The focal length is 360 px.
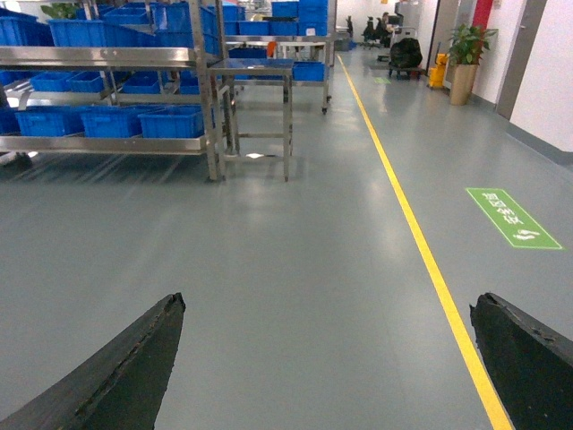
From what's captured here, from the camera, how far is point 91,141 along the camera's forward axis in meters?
2.374

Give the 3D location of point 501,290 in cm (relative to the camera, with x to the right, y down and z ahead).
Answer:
(93.9, 30.1, 160.1)

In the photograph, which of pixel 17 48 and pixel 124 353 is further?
pixel 17 48

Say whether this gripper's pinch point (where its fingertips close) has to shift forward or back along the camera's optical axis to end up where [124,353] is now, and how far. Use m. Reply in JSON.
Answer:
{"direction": "back", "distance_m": 0.027}

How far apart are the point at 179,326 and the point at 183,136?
7.980 ft

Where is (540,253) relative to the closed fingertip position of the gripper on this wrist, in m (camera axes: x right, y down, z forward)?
(1.276, 0.135, 1.749)

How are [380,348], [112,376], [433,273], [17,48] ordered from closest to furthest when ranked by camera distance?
[112,376] → [380,348] → [433,273] → [17,48]

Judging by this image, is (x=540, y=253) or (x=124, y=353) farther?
(x=540, y=253)

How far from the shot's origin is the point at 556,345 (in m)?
0.080

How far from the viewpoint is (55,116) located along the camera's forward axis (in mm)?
2405

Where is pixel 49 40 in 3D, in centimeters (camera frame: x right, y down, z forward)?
(-156.3, -118.1, 230.7)

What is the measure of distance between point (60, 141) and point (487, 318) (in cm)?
284.6

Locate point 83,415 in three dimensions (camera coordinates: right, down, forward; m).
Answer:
(-0.035, 0.033, 0.061)

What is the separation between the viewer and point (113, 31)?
2196 millimetres

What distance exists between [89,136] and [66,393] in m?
2.777

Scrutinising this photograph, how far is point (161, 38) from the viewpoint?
2491 mm

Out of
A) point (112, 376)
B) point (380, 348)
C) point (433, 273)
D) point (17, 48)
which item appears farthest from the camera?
point (17, 48)

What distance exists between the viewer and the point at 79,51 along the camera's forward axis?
2086 millimetres

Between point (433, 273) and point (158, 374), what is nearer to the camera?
point (158, 374)

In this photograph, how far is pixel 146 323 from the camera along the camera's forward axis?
0.275 feet

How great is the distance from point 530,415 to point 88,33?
2.655 meters

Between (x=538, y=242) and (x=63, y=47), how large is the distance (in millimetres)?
2935

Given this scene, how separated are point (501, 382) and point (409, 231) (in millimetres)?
2044

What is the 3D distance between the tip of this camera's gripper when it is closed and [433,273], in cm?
174.6

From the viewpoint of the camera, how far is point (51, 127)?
243.8 centimetres

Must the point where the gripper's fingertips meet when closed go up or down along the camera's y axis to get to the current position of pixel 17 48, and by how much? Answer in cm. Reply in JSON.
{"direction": "up", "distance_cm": 105.3}

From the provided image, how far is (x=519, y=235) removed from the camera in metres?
2.009
